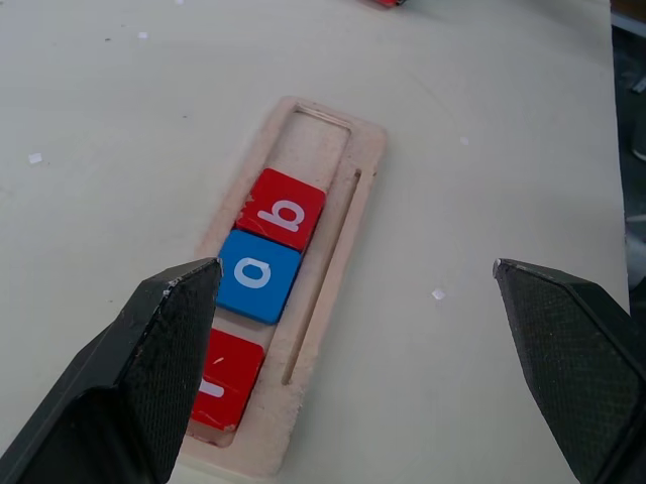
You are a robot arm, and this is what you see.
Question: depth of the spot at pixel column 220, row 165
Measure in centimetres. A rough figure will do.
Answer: about 19 centimetres

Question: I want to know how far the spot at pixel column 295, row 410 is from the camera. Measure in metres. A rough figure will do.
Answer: about 0.14 metres

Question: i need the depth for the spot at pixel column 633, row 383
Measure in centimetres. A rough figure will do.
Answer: about 6 centimetres

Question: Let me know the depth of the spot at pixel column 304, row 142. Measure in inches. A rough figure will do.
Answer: about 8 inches

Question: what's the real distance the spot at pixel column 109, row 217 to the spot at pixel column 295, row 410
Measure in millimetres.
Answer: about 110 millimetres

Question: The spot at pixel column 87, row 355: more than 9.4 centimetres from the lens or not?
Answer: no

